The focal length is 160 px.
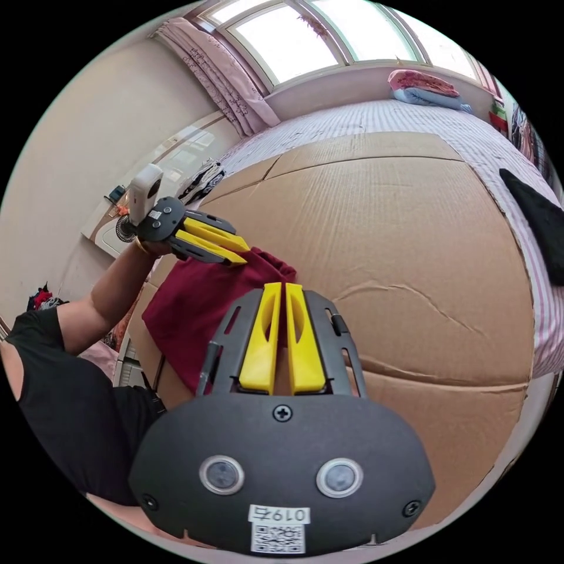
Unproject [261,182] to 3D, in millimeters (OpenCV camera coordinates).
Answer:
(-103, -589, 779)

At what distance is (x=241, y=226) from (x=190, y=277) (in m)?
0.29

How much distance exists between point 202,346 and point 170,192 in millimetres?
2361

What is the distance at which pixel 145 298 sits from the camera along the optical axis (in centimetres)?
87.5

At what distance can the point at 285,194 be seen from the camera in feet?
1.93

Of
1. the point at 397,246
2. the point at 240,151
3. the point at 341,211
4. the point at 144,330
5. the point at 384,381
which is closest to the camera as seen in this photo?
the point at 384,381

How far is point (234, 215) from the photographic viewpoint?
2.327 feet

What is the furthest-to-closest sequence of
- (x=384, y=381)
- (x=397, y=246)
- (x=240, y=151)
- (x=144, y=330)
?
(x=240, y=151)
(x=144, y=330)
(x=397, y=246)
(x=384, y=381)

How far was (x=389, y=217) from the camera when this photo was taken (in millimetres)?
326

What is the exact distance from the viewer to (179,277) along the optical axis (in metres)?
0.64

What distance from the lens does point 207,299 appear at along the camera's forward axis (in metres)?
0.47

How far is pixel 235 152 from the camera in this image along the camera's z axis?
2001 millimetres

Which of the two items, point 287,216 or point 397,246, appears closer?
point 397,246

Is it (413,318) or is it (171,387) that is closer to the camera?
(413,318)

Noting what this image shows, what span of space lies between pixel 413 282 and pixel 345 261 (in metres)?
0.15

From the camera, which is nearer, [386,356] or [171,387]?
[386,356]

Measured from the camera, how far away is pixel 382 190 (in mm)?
371

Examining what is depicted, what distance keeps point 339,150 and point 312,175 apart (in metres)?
0.28

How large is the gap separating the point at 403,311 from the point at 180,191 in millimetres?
2118

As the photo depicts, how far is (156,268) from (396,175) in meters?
1.46

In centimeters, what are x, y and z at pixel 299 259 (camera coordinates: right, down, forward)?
(4.9, -7.6, 39.5)

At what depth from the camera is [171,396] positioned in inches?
15.80

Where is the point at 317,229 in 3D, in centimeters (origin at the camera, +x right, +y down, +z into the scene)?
(10.0, -16.3, 41.4)
